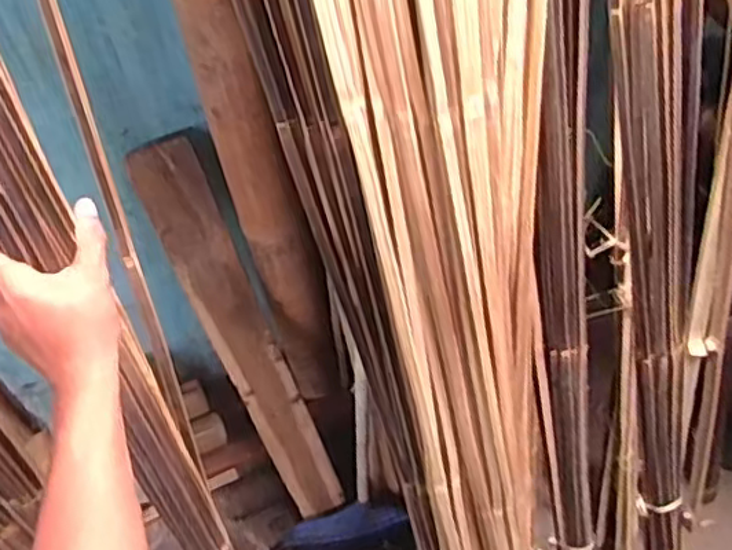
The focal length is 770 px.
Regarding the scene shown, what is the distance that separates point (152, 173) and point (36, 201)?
510mm

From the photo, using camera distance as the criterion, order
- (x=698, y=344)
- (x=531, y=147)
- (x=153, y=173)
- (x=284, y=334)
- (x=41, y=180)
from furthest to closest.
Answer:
(x=284, y=334)
(x=698, y=344)
(x=153, y=173)
(x=531, y=147)
(x=41, y=180)

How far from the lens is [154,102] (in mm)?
1007

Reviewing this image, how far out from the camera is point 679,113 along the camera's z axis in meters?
0.798

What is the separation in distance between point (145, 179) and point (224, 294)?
0.769ft

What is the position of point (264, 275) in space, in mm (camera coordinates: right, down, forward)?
(-161, 1, 1232)

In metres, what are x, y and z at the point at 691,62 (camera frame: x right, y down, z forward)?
(0.327, -0.213, 0.775)

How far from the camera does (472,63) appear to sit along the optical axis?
22.34 inches

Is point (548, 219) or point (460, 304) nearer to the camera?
point (460, 304)

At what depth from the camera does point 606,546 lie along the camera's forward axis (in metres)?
1.561

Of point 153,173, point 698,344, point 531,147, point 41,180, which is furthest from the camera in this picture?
point 698,344

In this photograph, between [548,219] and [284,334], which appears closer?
[548,219]

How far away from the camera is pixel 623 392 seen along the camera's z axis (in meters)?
1.280

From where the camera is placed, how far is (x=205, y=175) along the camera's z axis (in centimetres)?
108.4

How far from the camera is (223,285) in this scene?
3.906 ft

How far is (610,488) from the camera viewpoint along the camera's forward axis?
1.456 m

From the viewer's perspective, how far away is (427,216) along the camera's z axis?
2.097 feet

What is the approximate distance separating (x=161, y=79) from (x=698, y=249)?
78.3 centimetres

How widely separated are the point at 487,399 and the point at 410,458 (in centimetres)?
19.0

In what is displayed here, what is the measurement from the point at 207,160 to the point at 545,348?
0.525m

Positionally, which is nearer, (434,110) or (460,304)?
(434,110)

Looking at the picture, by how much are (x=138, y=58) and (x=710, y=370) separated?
0.996 meters

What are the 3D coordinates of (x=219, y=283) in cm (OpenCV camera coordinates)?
(-22.6, 1.4, 118.8)
